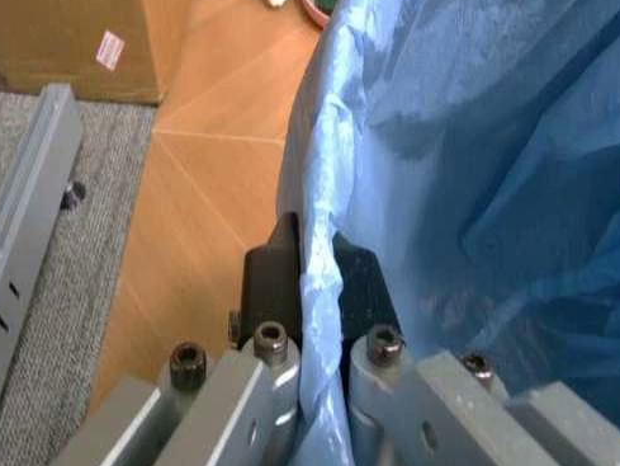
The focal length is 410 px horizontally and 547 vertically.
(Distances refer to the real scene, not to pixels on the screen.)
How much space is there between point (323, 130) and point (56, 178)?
509mm

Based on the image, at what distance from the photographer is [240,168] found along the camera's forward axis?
62.0 centimetres

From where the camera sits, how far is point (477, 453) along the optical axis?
0.068 m

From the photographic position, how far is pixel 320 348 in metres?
0.091

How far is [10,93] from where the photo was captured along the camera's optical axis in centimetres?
62.7

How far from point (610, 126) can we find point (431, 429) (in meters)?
0.152

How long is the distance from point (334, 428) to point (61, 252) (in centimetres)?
54.7

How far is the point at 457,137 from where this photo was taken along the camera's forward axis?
0.204 meters

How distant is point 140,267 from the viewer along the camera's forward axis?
20.59 inches

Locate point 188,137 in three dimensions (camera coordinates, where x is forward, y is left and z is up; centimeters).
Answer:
(63.6, 19.2, 11.2)

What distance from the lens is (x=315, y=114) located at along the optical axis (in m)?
0.114

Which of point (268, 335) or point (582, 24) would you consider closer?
point (268, 335)

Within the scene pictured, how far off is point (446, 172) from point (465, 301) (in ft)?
0.218

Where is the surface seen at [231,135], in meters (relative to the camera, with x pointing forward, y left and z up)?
(0.649, 0.126, 0.116)

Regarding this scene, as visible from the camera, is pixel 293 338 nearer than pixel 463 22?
Yes

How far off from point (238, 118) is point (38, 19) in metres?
0.307

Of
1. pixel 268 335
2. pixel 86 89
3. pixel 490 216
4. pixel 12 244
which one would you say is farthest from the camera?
pixel 86 89

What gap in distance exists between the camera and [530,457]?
6.5 centimetres

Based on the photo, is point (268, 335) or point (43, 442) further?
point (43, 442)

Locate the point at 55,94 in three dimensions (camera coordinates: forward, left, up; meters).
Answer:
(0.506, 0.332, 0.135)

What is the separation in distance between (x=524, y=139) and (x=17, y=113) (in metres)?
0.708

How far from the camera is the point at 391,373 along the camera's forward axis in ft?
0.292

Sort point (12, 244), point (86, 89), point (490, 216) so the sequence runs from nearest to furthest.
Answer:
point (490, 216), point (12, 244), point (86, 89)
